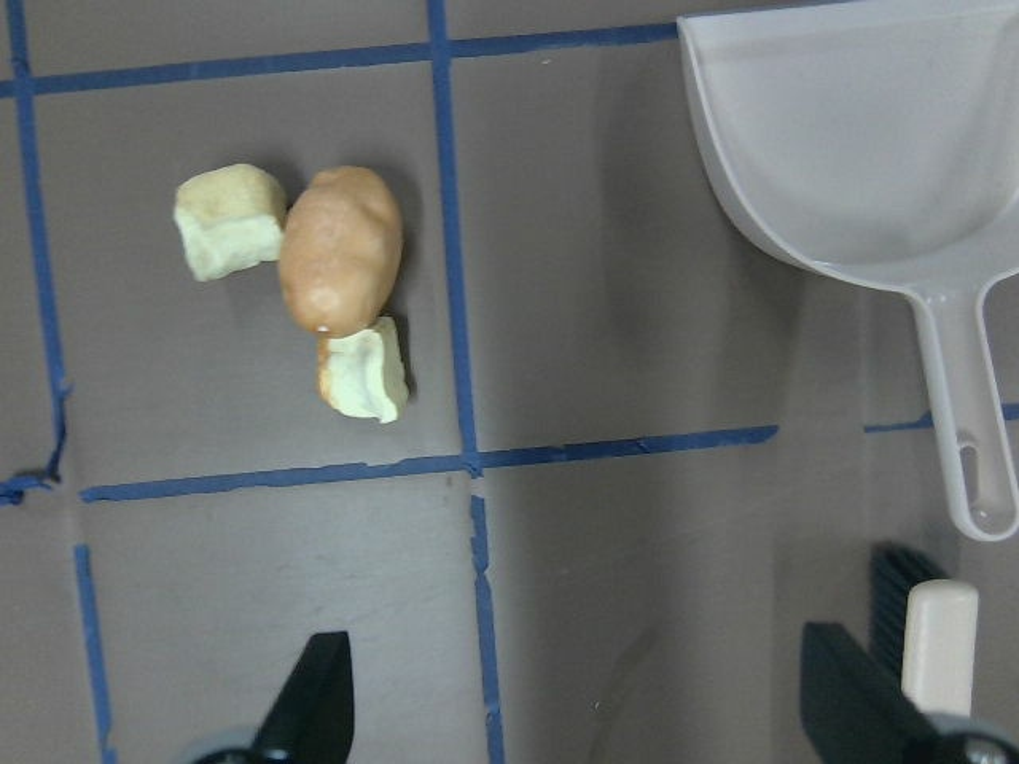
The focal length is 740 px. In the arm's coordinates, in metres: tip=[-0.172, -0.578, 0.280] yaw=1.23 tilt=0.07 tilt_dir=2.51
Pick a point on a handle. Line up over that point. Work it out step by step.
Handle: pixel (978, 470)
Where the gripper would land: (529, 456)
Error right in the picture ≈ 0.220 m
Error up in the picture ≈ 0.001 m
Picture right, in the arm's axes = (cos(yaw), sin(yaw)) = (cos(1.23), sin(1.23)) = (0.334, 0.942)
Picture up, in the arm's axes = (-sin(yaw), cos(yaw)) = (-0.942, 0.334)
Move = error right · picture right + error up · picture up = 0.220 · (0.334, 0.942) + 0.001 · (-0.942, 0.334) = (0.073, 0.208) m
Target = tip + move = (-0.172, -0.578) + (0.073, 0.208) = (-0.099, -0.370) m
Distance to move = √(0.073² + 0.208²) = 0.220 m
Lined up before the move (within 0.02 m)? 0.220 ≥ 0.02, so no
